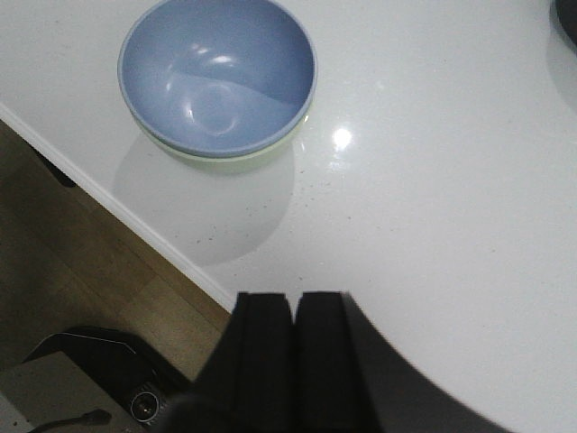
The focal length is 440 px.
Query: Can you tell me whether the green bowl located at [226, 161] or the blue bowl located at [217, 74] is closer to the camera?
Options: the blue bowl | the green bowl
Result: the green bowl
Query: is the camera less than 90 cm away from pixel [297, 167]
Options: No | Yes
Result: Yes
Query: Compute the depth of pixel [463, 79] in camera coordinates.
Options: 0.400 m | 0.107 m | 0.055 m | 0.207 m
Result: 0.400 m
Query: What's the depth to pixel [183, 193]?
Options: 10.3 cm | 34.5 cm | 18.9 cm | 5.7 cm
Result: 34.5 cm
